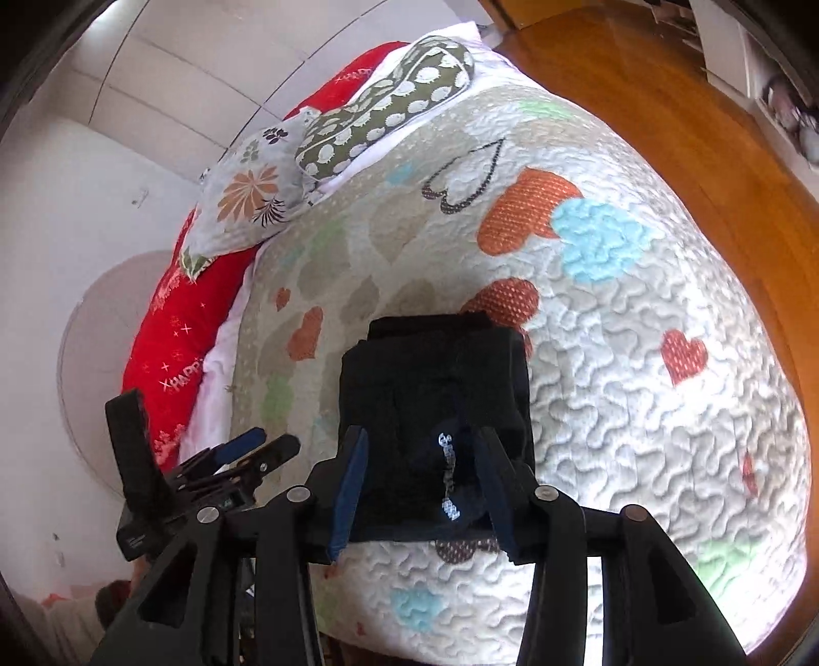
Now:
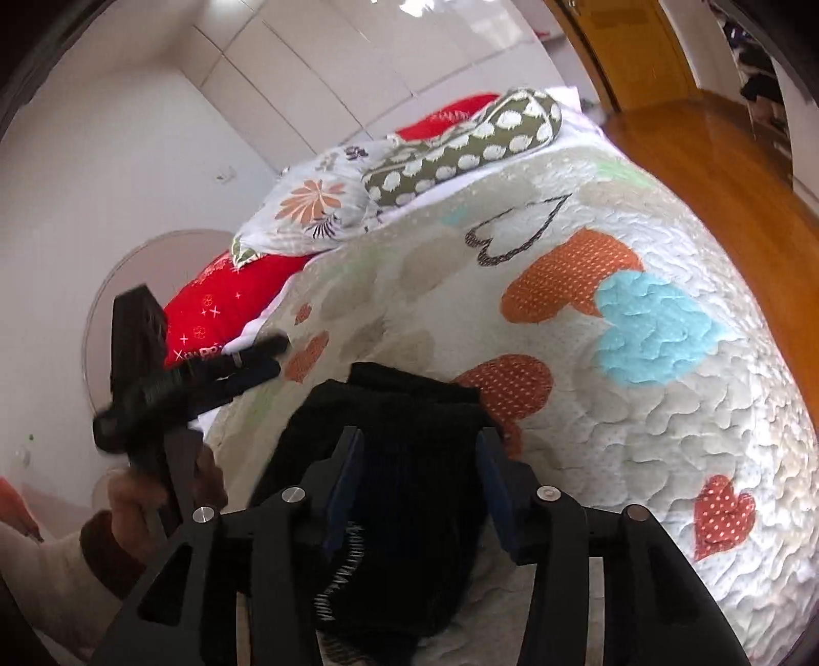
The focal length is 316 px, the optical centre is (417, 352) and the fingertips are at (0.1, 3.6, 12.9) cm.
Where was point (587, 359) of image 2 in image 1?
[558, 271]
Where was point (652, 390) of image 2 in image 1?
[610, 282]
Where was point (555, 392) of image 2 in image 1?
[542, 299]
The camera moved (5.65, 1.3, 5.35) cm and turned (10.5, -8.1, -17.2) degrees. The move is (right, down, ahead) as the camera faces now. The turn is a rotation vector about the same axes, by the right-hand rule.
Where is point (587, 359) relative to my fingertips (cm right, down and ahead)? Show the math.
Match in image 1: (558, 271)
Lens distortion: too large to triangulate
Depth by eye: about 17.5 cm
Right of the camera: about 10.5 cm
Down from the camera: about 0.4 cm
From the fingertips = (right, down, depth) - fingertips = (10.5, 0.4, 17.5) - (0.1, 3.6, 12.9) = (10.4, -3.2, 4.6) cm
Between the fingers? no
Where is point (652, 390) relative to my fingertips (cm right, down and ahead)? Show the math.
Match in image 1: (610, 282)
Lens distortion: noticeable, but triangulation still works here
Without the rotation = (610, 282) rotated by (-10.5, 8.1, 17.2) degrees = (680, 409)
Disparity in x = 680 - 652 = 28 px
Pixels from centre = 680 - 417 = 263 px
Depth = (focal length * move right - pixels from centre * move ahead) / disparity = (316 * 5.65 - 263 * 5.35) / 28 = (1785.4 - 1407.05) / 28 = 378.35 / 28 = 13.5 cm
Right of the camera: about 12.6 cm
Down from the camera: about 2.0 cm
From the fingertips = (right, down, depth) - fingertips = (12.6, 2.0, 13.5) - (0.1, 3.6, 12.9) = (12.5, -1.6, 0.6) cm
Between the fingers? no
